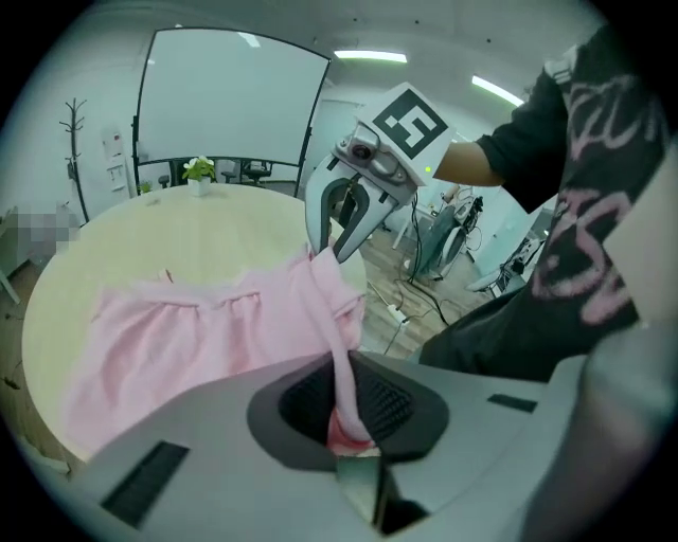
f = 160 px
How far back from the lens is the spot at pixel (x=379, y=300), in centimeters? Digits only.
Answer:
144
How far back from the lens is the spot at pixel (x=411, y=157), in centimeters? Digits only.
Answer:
12
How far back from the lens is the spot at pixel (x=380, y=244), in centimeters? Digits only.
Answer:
249
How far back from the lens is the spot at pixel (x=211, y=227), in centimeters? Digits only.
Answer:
34
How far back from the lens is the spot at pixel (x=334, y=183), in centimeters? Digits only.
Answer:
16
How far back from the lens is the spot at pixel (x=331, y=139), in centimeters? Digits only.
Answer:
310
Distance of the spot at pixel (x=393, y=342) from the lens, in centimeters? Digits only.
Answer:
111
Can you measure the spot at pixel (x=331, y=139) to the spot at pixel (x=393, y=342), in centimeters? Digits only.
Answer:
423
